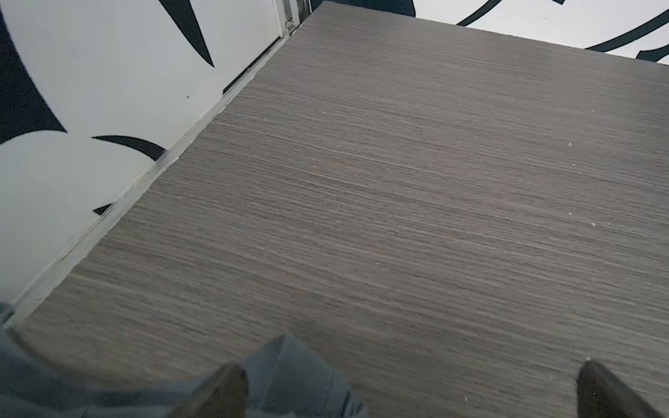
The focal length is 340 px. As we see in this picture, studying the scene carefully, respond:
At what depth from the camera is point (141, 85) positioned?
1.012 ft

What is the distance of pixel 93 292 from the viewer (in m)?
0.21

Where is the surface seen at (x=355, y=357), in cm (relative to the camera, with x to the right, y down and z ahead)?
(1.2, 6.6, 16.9)

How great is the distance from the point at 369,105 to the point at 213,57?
177 millimetres

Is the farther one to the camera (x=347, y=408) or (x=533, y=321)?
(x=533, y=321)

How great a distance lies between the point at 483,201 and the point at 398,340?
105mm

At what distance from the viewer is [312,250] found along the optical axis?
208 millimetres

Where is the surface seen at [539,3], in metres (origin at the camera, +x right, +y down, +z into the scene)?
(0.230, -0.218, 0.339)

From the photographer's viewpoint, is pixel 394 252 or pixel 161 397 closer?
pixel 161 397

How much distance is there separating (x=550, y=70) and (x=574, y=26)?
3.74 inches

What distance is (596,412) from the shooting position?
7.6cm

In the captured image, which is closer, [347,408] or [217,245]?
[347,408]

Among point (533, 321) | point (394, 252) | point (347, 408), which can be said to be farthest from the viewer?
point (394, 252)

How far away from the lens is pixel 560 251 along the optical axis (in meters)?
0.19

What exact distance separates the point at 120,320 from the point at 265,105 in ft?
0.56

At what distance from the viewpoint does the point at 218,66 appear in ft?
1.24

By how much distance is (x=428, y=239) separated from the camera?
0.20 m

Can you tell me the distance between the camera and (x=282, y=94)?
0.30m

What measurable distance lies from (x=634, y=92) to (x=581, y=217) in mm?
180

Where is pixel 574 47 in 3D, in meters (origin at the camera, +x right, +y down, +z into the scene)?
(0.263, -0.168, 0.326)

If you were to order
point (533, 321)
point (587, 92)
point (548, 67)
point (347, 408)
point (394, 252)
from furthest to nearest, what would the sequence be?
1. point (548, 67)
2. point (587, 92)
3. point (394, 252)
4. point (533, 321)
5. point (347, 408)

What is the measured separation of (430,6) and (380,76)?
0.16 metres

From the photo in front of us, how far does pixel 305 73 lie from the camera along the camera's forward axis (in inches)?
12.69
